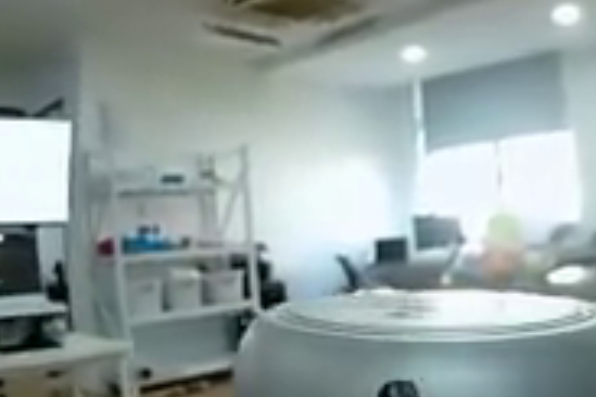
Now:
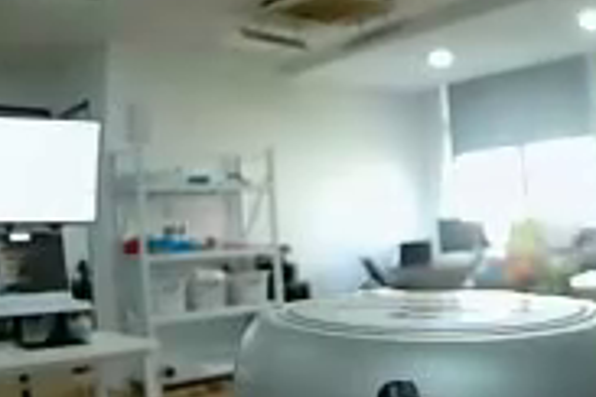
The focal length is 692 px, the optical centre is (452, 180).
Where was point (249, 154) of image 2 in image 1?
[222, 152]
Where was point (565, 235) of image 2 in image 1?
[540, 231]
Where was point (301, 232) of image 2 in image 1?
[275, 230]
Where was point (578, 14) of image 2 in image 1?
[552, 9]
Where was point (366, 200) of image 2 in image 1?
[340, 197]
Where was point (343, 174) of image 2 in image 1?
[317, 171]
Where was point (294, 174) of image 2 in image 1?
[268, 171]
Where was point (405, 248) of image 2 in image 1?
[380, 245]
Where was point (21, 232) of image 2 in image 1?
out of view
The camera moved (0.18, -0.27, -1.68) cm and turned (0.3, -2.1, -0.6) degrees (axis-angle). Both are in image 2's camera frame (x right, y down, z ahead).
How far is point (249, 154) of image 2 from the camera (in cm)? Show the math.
Same point in image 1: (222, 152)
Lens distortion: too large to triangulate
Depth ≈ 545.5 cm
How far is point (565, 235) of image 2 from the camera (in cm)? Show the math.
Same point in image 1: (540, 231)
Lens distortion: small
Corrected for the turn = (540, 231) rotated by (-0.3, 2.1, 0.6) degrees = (565, 236)
Shift in y = 236 − 235 = 1 px, too small to triangulate
Depth ≈ 536.0 cm
